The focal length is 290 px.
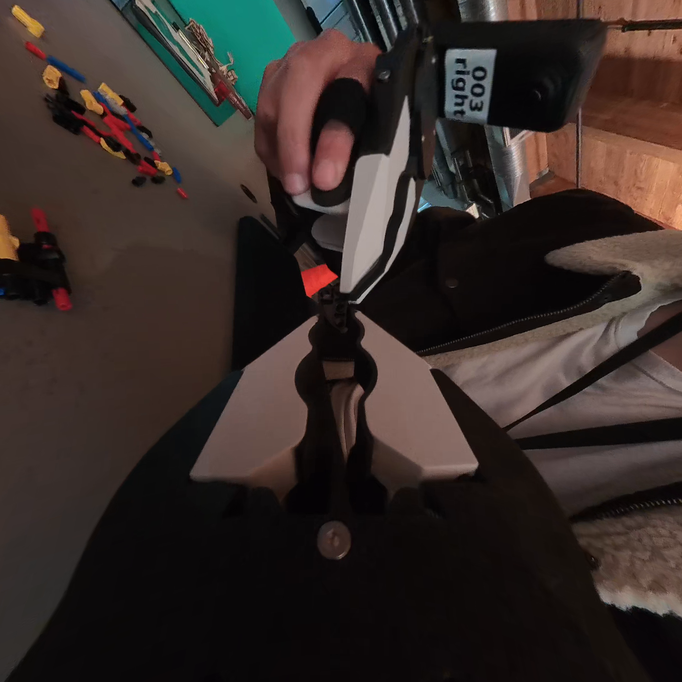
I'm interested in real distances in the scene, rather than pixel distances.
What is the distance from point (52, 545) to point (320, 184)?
173 mm

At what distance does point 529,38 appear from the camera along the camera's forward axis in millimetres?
145

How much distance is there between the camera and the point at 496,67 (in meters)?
0.158

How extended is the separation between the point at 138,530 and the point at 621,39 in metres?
4.435

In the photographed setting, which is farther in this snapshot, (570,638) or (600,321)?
(600,321)

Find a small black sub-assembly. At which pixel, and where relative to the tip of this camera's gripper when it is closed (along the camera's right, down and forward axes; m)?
(33,265), offset (-0.126, -0.016, -0.036)

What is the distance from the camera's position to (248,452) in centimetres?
6.8

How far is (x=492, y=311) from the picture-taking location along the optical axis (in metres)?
0.306

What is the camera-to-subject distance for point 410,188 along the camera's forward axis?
179 mm

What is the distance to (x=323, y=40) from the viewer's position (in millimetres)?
149

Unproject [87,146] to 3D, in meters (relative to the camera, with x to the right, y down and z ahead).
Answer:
(-0.182, -0.140, 0.206)

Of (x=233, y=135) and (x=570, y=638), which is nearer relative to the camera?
(x=570, y=638)

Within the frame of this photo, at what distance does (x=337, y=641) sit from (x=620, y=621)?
209mm

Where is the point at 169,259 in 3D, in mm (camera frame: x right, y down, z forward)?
(-128, -61, 214)

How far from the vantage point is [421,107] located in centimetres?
15.6

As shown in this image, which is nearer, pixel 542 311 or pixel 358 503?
pixel 358 503

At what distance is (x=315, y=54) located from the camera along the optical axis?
0.145m

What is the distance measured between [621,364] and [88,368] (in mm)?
361

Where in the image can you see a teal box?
[221,44]
